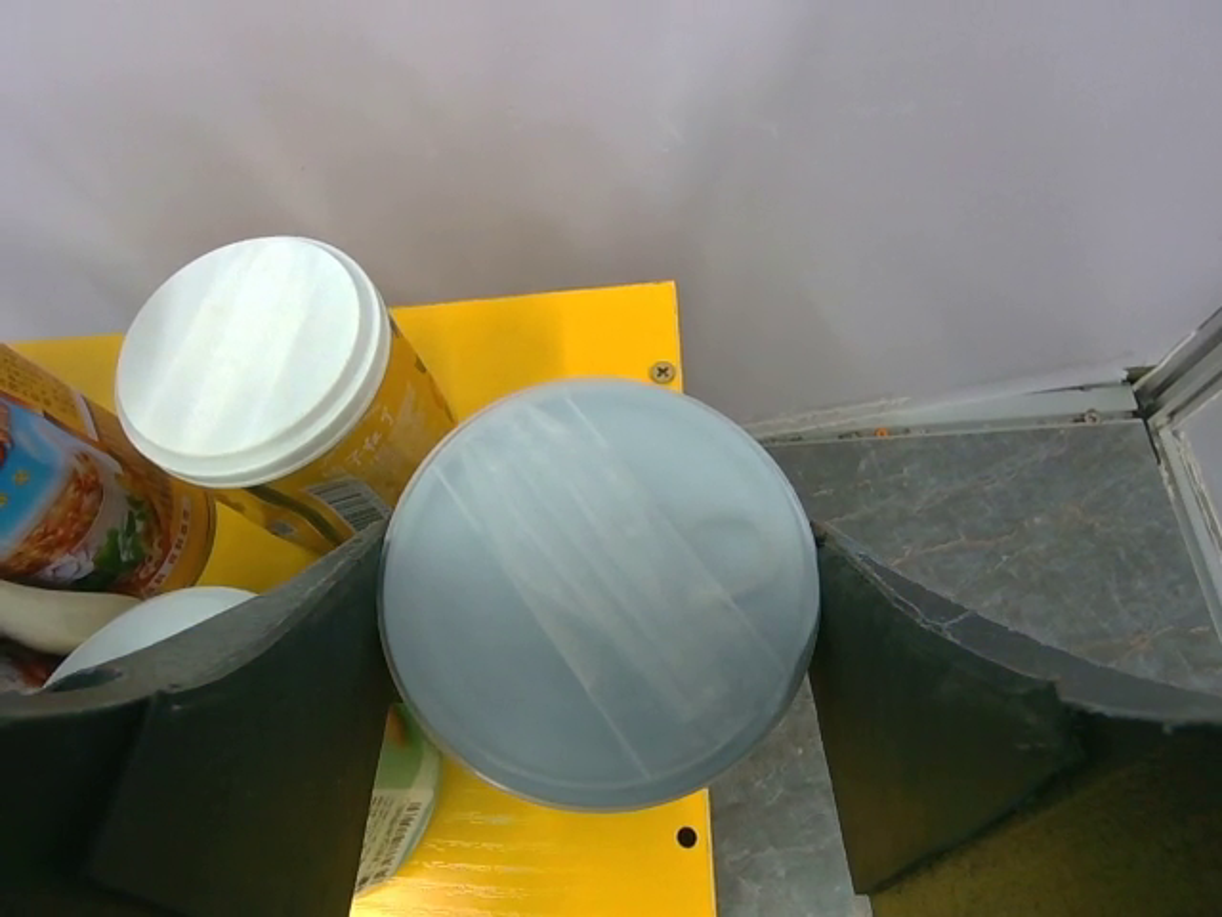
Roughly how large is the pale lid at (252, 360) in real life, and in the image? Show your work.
True size ≈ 6.4 cm
Endpoints: (153, 460), (352, 261)
Apparent size = sqrt((352 - 153)^2 + (460 - 261)^2) = 281 px
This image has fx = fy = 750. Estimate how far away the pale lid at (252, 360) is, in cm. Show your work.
Depth = focal length * true size / apparent size = 750 * 6.4 / 281 = 17.1 cm
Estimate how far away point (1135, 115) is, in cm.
35.3
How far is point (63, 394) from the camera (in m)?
0.197
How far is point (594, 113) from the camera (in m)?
0.324
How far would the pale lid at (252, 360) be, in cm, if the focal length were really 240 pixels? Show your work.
Depth = focal length * true size / apparent size = 240 * 6.4 / 281 = 5.5 cm
